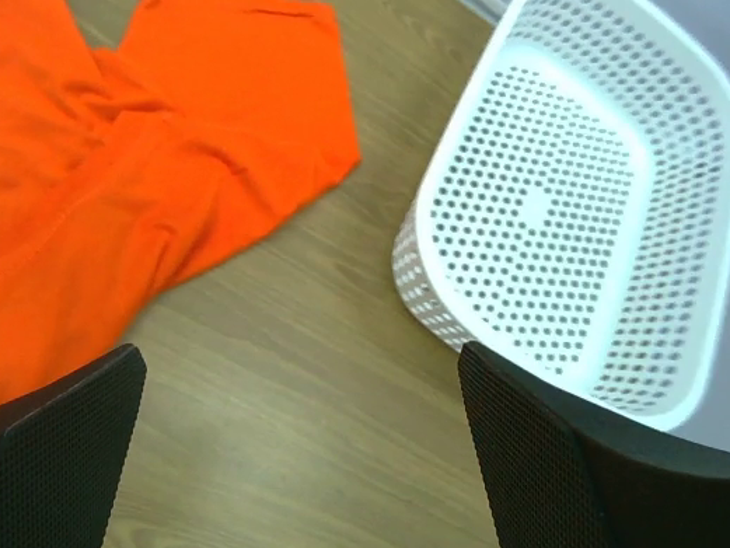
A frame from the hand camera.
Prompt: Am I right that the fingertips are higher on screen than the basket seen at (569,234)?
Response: No.

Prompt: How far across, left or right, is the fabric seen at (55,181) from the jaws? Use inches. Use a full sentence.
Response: The side offset from the fingertips to the fabric seen at (55,181) works out to 6.2 inches left.

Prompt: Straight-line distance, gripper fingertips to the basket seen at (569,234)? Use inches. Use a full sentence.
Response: From the end effector fingertips to the basket seen at (569,234) it is 15.6 inches.

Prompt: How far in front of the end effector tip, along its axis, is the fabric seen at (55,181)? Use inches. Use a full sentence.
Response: Depth-wise, along the approach, the fabric seen at (55,181) lies in front of the fingers by 7.4 inches.

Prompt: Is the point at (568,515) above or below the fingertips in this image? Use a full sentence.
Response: In the image, the point at (568,515) is below the fingertips.

